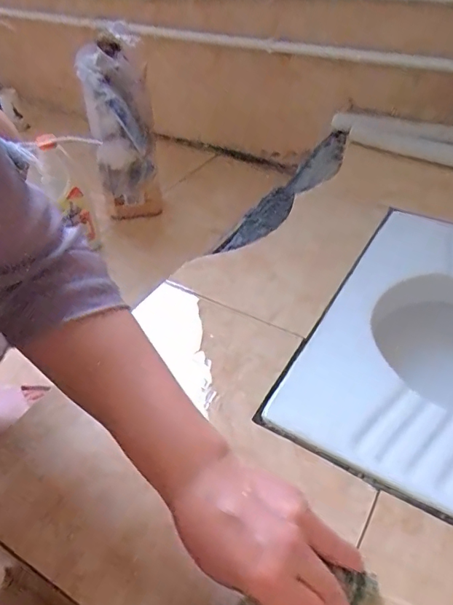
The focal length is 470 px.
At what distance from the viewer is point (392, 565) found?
0.330 metres

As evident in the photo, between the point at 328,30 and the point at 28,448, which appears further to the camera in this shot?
the point at 328,30

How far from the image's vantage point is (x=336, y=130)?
900 millimetres

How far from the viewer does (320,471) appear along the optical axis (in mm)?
383

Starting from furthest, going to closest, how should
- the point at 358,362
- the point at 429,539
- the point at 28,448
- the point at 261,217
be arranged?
the point at 261,217 > the point at 358,362 > the point at 28,448 > the point at 429,539

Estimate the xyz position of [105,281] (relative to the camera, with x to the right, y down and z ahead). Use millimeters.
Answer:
(-84, -14, 329)

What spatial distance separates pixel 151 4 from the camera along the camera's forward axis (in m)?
1.086

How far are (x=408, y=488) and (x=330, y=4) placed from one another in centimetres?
89.3

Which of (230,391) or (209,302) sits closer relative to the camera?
(230,391)

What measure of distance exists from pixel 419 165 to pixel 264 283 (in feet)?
1.318

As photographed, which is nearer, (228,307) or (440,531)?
(440,531)

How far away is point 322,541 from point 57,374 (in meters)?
0.193

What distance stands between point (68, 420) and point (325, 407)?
231 mm

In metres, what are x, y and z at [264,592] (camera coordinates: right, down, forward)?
(0.020, 0.155, 0.252)

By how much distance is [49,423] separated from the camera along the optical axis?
1.374 feet

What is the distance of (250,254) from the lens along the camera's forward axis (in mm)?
605

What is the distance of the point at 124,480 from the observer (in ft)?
1.244

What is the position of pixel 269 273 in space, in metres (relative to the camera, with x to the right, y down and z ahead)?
(0.053, -0.036, 0.592)

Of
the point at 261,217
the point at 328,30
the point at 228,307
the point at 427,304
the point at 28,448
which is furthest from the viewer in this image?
the point at 328,30

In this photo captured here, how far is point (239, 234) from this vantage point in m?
0.647

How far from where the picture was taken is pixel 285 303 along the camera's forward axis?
553mm

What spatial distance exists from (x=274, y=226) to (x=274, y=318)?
202 mm

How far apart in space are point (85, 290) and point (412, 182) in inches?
25.00
